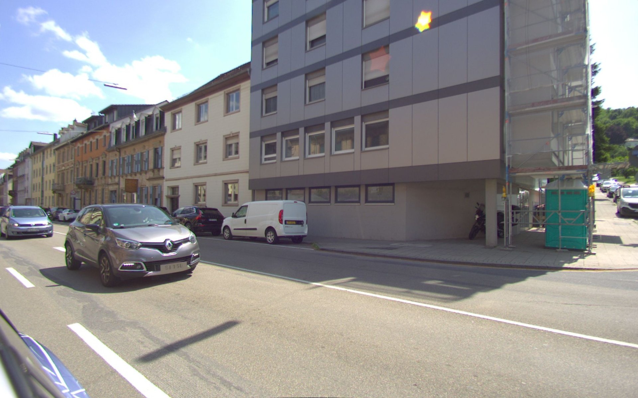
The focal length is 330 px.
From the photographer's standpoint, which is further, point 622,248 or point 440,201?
point 440,201

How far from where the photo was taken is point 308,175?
55.5 ft

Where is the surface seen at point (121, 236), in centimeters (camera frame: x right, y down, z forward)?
(-372, 72, 639)

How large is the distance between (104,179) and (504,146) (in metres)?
41.2

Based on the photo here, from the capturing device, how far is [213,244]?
45.5ft

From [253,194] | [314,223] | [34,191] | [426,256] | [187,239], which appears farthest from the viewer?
[34,191]

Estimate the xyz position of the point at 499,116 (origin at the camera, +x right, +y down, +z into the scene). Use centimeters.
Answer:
(632, -270, 1130)

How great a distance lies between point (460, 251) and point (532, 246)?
3128 millimetres

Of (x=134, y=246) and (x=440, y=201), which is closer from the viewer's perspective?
(x=134, y=246)

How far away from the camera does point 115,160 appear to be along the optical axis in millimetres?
36821

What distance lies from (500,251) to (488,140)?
3703 millimetres

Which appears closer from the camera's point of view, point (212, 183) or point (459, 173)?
point (459, 173)

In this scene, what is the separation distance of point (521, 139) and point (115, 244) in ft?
38.8

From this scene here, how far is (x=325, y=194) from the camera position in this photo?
16777 millimetres

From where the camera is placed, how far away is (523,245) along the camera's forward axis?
11865 mm

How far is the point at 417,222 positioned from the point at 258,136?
10.7 metres

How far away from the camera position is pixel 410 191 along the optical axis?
13.9 meters

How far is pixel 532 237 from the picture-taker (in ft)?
45.1

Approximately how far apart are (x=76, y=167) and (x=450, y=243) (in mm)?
51876

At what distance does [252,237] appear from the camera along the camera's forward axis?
14.7m

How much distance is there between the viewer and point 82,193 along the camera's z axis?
4495 centimetres

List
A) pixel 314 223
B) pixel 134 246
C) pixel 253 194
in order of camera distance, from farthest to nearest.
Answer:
pixel 253 194 > pixel 314 223 > pixel 134 246

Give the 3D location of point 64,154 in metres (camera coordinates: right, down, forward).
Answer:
(-39.10, -6.69, 51.99)
